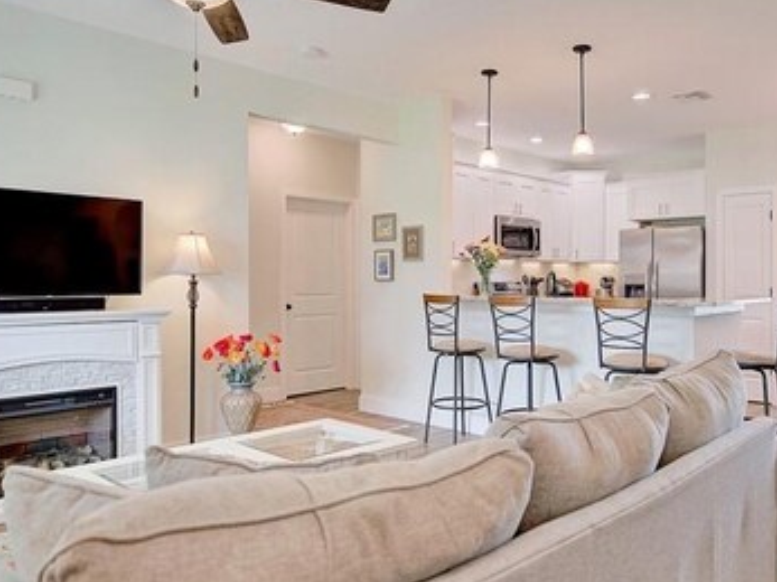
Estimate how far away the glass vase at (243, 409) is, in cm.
385.4
